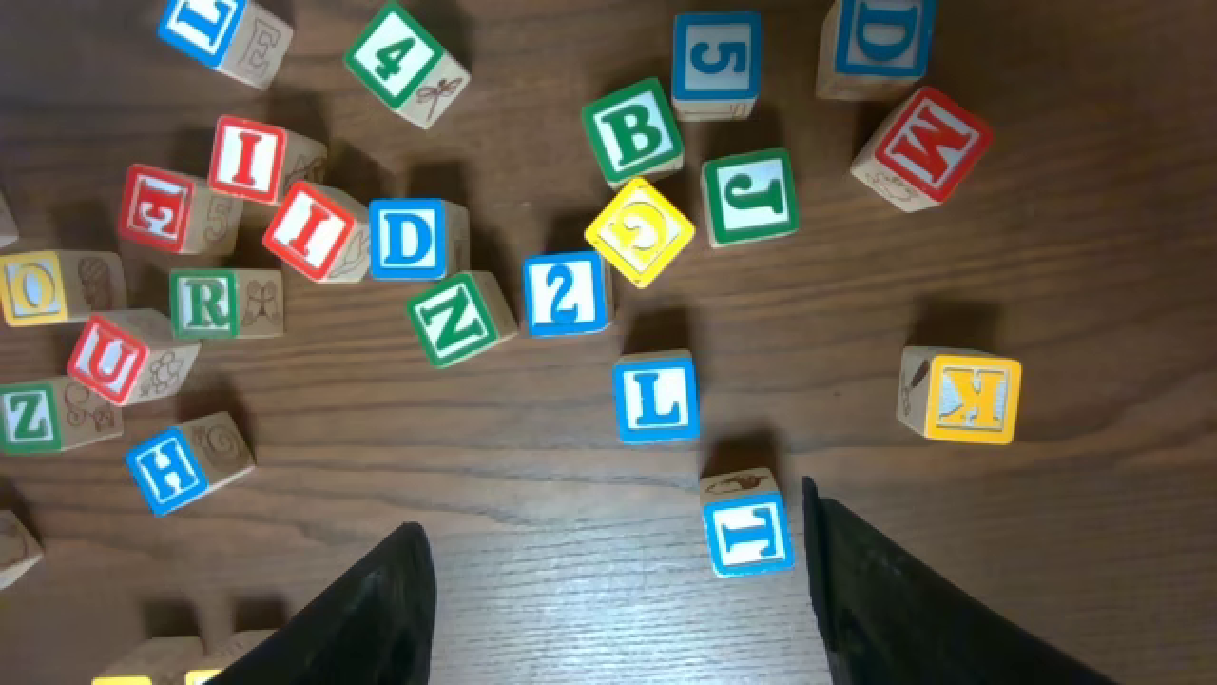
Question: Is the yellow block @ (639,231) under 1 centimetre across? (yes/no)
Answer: no

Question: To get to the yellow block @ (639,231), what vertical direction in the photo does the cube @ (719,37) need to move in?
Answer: down

